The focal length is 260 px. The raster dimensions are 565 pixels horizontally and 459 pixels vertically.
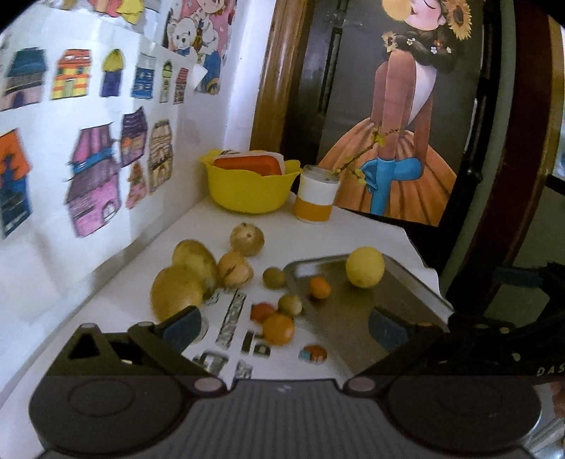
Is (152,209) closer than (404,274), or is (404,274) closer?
(152,209)

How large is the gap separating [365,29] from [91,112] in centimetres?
86.9

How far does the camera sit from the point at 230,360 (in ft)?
0.736

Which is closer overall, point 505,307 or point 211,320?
point 211,320

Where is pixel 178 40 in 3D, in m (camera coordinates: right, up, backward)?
(-0.156, 0.300, -0.270)

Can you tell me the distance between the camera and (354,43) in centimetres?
64.7

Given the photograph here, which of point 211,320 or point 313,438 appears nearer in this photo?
point 313,438

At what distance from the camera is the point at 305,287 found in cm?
34.6

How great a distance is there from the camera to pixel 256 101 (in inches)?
22.39

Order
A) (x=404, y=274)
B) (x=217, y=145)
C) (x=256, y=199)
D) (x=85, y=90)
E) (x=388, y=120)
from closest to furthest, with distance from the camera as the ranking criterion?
(x=85, y=90)
(x=404, y=274)
(x=256, y=199)
(x=217, y=145)
(x=388, y=120)

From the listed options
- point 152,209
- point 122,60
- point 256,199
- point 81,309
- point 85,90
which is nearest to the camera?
point 85,90

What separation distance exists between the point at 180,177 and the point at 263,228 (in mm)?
179

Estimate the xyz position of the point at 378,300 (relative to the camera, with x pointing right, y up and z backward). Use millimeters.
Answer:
(129, -77, -341)

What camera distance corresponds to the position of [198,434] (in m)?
0.040

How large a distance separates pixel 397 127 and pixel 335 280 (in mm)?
702

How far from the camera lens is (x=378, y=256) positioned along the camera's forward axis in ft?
1.140

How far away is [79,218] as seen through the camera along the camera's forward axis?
20.1cm

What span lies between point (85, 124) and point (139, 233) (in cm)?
17.7

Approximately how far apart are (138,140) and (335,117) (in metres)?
0.686

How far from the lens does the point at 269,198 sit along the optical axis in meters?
0.492

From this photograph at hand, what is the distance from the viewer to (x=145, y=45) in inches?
8.03

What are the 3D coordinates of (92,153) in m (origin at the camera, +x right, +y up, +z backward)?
(-0.188, 0.090, -0.192)

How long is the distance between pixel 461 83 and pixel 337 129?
573 millimetres
